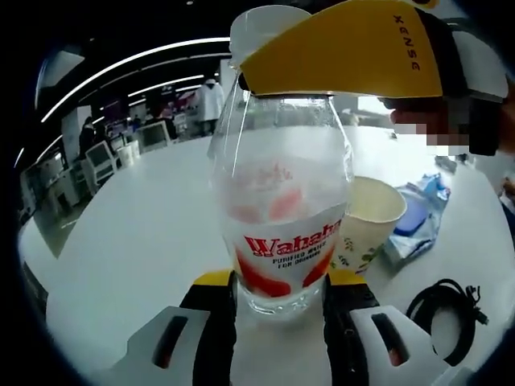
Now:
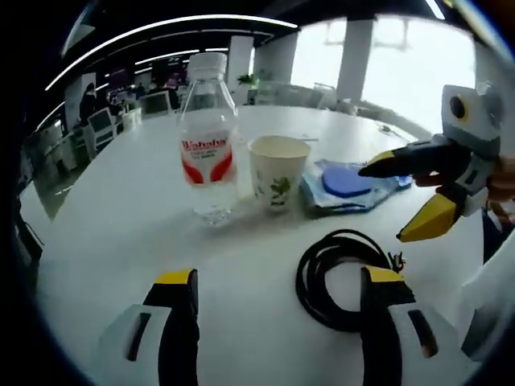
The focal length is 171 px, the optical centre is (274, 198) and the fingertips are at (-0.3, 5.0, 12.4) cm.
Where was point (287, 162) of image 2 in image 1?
[392, 226]
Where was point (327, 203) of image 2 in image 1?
[405, 250]
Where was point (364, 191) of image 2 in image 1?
[422, 221]
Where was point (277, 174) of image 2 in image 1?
[375, 242]
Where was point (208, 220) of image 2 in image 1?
[271, 309]
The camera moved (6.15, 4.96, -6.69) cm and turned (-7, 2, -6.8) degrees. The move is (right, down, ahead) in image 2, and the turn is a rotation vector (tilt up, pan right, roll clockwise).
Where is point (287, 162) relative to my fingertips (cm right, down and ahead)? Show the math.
In image 1: (392, 226)
Lens distortion: too large to triangulate
Depth: about 16.5 cm
Right of the camera = (x - centre x) * depth / focal length = (287 - 274) * 16.5 / 171 = 1.3 cm
Down from the camera = (y - centre y) * depth / focal length = (162 - 198) * 16.5 / 171 = -3.5 cm
From the fingertips = (right, down, depth) - fingertips = (1.3, -3.5, 16.5) - (-0.3, 5.0, 12.4) = (1.6, -8.5, 4.1) cm
If I closed now, would that point be between the fingertips? no
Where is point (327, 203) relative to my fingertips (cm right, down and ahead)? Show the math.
In image 1: (405, 250)
Lens distortion: too large to triangulate
Depth: about 21.9 cm
Right of the camera: about 7.0 cm
Down from the camera: about 0.6 cm
From the fingertips = (right, down, depth) - fingertips = (7.0, 0.6, 21.9) - (-0.3, 5.0, 12.4) = (7.3, -4.4, 9.5) cm
If I closed now, would that point be between the fingertips? no
